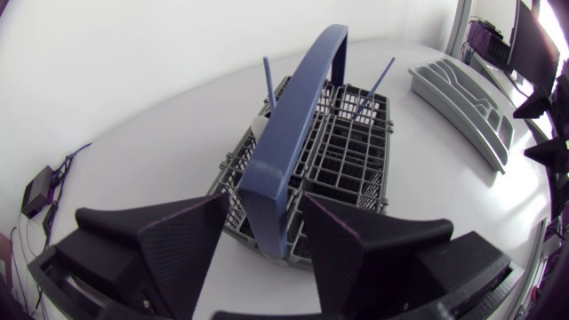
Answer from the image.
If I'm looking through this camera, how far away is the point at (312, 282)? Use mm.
207 mm
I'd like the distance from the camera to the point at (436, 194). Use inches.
10.0 in
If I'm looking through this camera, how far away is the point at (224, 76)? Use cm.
52.5 cm
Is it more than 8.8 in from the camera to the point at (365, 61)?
yes
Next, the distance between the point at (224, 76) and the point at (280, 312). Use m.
0.544 m
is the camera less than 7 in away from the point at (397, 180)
no
